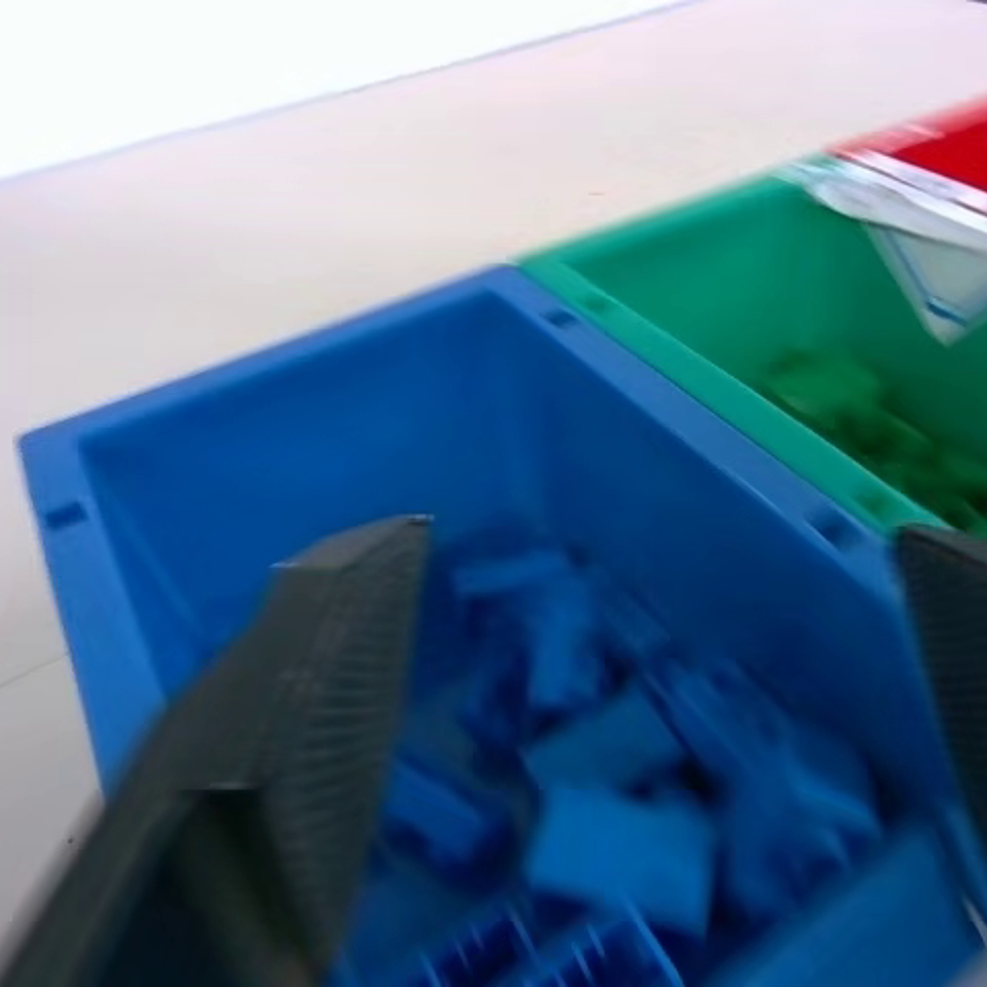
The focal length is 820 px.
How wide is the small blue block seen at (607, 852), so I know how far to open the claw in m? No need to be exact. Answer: 0.02
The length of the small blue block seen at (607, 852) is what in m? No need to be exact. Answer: 0.03
